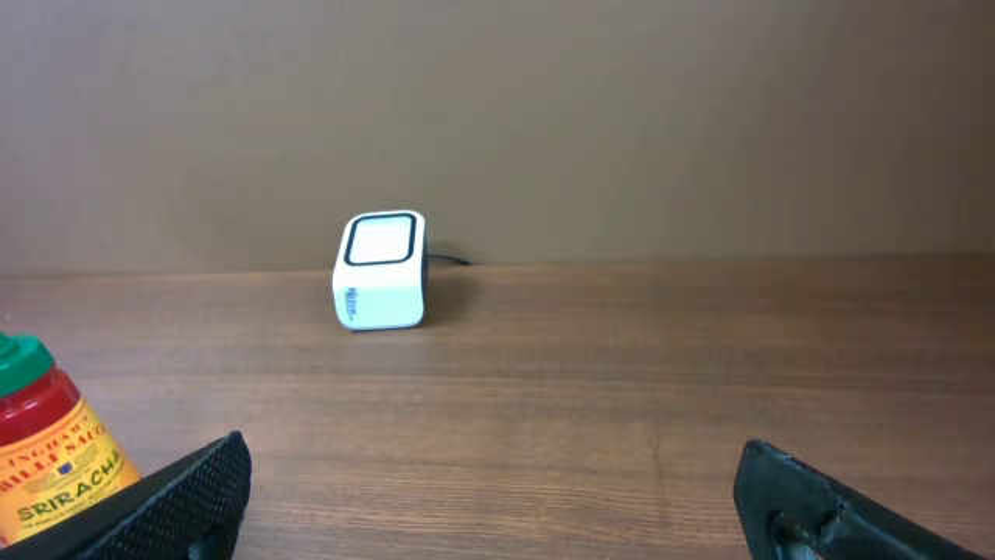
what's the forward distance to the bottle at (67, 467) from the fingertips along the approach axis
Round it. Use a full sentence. In the gripper's forward direction, the gap from the tips to the bottle at (67, 467) measures 10 centimeters.
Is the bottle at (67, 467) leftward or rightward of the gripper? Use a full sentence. With the gripper as reference, the bottle at (67, 467) sits to the left.
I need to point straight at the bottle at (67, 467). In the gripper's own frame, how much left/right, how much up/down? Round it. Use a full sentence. The in-plane displacement from the gripper axis to the bottle at (67, 467) amounts to 19 centimeters to the left and 10 centimeters down.
